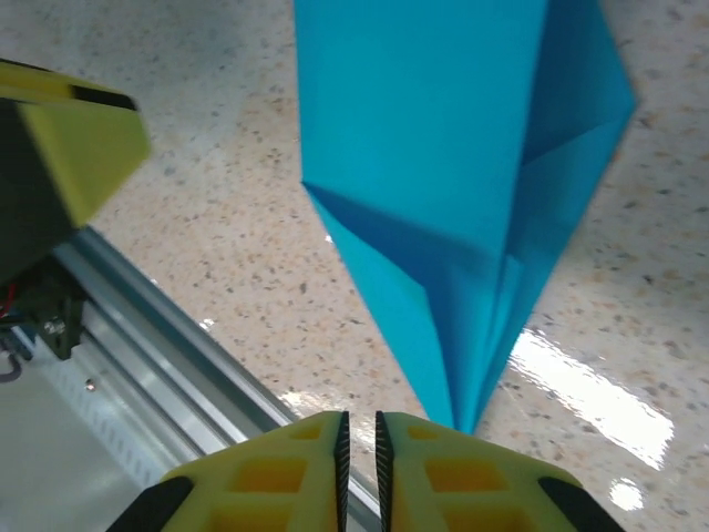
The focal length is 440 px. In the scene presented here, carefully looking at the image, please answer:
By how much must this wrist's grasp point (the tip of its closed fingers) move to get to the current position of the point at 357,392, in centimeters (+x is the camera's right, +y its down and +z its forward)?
(-0.1, 1.9, 9.8)

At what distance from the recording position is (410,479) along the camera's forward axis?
0.201ft

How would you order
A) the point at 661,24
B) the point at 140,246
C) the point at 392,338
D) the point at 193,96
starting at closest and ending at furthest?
the point at 661,24
the point at 392,338
the point at 193,96
the point at 140,246

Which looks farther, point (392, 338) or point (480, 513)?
point (392, 338)

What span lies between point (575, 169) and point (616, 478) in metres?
0.101

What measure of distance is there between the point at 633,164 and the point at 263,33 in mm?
144

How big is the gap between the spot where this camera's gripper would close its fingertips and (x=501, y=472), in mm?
36

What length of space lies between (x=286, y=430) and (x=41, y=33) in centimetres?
30.5

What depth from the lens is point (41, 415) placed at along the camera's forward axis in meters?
0.390

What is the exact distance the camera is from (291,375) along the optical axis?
8.29 inches

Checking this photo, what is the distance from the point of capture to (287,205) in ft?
0.617

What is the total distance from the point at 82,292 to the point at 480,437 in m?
0.283

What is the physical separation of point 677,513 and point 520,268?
0.090 metres

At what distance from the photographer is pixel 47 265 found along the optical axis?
0.309 m

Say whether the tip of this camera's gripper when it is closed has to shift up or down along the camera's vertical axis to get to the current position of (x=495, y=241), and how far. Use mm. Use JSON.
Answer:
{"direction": "up", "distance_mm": 44}

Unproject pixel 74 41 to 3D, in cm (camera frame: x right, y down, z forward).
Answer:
(-15.9, -12.9, 24.3)

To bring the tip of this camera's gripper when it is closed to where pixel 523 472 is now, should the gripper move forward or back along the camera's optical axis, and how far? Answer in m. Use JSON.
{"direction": "back", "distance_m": 0.031}

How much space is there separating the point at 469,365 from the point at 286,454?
0.097m

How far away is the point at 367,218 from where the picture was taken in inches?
6.53

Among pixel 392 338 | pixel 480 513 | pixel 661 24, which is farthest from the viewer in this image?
pixel 392 338

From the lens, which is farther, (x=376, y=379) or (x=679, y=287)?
(x=376, y=379)

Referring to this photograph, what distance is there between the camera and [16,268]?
0.402 feet

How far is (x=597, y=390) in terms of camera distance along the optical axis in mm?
138

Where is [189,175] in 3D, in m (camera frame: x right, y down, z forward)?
(-0.083, -0.047, 0.216)

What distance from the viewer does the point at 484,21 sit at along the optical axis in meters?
0.129

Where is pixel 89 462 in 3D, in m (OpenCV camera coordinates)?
(-0.225, 0.162, 0.361)
